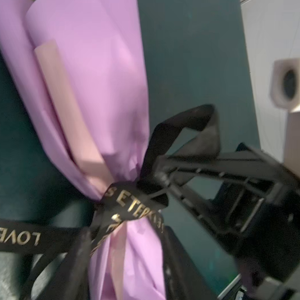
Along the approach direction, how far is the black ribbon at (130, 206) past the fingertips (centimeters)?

Roughly 5.8 centimeters ahead of the tips.

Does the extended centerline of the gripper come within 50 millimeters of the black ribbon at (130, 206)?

Yep.

